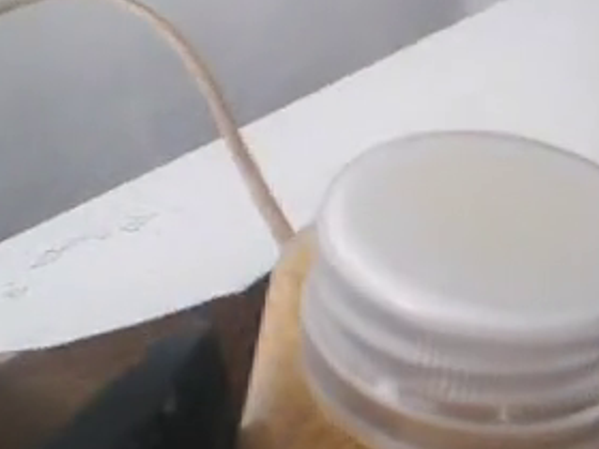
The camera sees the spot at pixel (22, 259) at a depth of 24.4 inches.
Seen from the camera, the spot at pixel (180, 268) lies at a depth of 23.8 inches.
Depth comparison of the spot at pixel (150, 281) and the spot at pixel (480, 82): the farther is the spot at pixel (480, 82).
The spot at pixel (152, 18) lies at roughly 26.9 inches from the camera.
